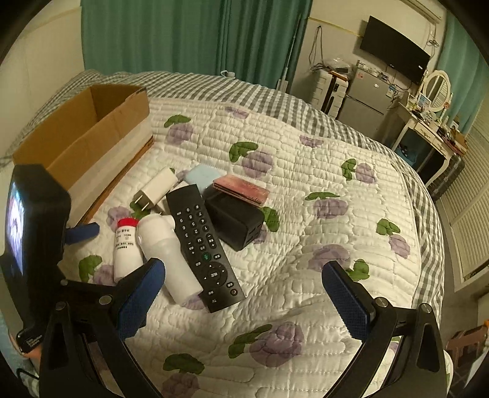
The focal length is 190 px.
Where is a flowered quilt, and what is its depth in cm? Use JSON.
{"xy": [321, 214], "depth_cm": 23.7}
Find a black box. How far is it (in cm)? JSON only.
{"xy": [233, 218], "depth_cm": 20.4}
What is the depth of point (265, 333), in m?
0.138
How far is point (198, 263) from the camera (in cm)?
19.2
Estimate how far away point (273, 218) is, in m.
0.250
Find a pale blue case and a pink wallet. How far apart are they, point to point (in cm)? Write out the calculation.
Pale blue case: at (202, 176), depth ≈ 26.1 cm
Pink wallet: at (241, 189), depth ≈ 23.9 cm
Offset in the image plane ≈ 5.9 cm
Depth offset = 26.1 - 23.9 = 2.2 cm
Total distance = √(offset in the image plane² + depth offset²) = √(5.9² + 2.2²) = 6.3 cm
